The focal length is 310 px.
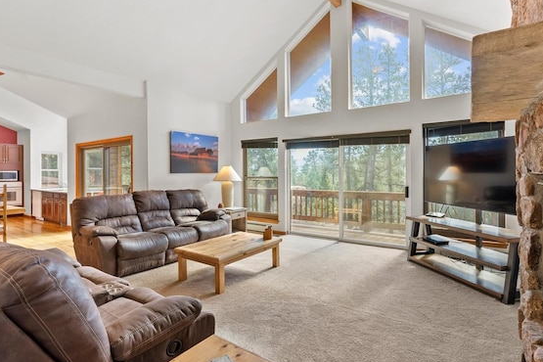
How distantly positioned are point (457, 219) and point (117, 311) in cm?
391

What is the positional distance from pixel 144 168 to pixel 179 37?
2205mm

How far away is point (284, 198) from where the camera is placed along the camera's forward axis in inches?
236

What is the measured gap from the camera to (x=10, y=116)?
7.74 metres

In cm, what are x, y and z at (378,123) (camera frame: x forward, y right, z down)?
(491, 173, -93)

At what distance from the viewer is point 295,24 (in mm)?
5644

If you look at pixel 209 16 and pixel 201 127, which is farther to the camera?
pixel 201 127

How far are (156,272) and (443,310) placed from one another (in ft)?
10.1

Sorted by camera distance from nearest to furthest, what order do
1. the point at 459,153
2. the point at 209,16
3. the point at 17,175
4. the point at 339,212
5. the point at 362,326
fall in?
the point at 362,326, the point at 459,153, the point at 209,16, the point at 339,212, the point at 17,175

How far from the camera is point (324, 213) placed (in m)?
5.74

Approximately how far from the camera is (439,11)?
4201 mm

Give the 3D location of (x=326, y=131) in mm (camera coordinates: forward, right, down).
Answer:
(5433, 979, -885)

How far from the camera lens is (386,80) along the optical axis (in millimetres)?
4912

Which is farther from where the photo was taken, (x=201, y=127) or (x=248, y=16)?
(x=201, y=127)

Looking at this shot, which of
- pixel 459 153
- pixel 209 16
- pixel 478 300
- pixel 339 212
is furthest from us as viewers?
pixel 339 212

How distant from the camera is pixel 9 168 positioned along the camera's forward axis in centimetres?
833

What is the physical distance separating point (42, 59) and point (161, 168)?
222 centimetres

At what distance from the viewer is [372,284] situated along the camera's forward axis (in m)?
3.28

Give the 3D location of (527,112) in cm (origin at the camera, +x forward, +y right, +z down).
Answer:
(134, 114, -31)

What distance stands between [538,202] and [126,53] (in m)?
5.03

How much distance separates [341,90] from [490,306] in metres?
3.79

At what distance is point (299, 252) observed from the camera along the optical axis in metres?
4.56

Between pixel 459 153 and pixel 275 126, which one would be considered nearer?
pixel 459 153
